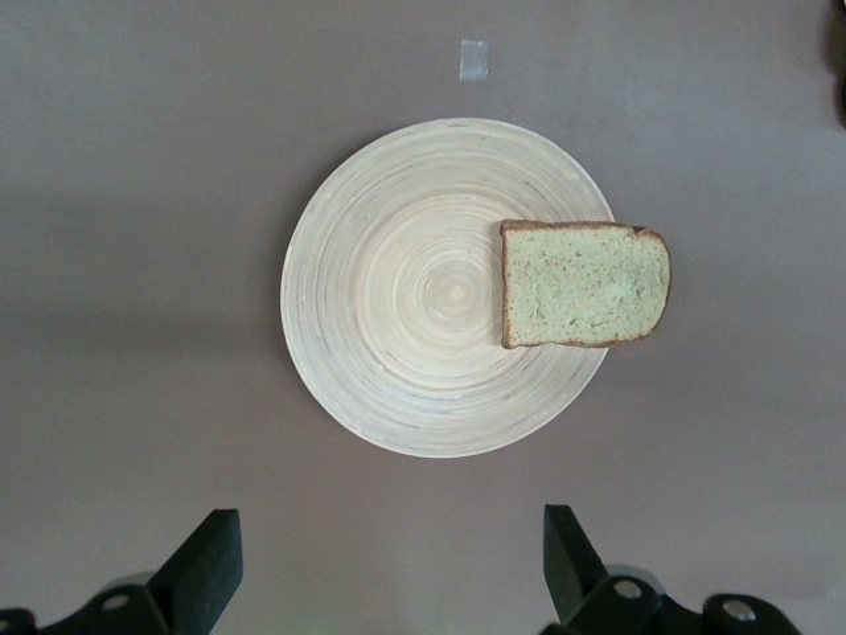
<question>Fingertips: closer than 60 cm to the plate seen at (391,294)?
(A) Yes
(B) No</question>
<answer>A</answer>
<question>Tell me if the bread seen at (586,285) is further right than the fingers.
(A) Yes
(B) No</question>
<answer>A</answer>
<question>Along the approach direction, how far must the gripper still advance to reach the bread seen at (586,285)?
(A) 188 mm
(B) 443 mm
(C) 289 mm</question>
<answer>C</answer>
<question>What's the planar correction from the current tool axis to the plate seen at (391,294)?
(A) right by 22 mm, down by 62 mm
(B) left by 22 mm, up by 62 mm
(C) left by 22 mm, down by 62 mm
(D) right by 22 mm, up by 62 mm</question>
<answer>B</answer>
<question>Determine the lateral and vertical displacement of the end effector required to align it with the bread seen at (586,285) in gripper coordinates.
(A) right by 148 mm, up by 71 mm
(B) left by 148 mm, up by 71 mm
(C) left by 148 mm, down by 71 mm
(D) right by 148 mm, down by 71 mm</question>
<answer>A</answer>
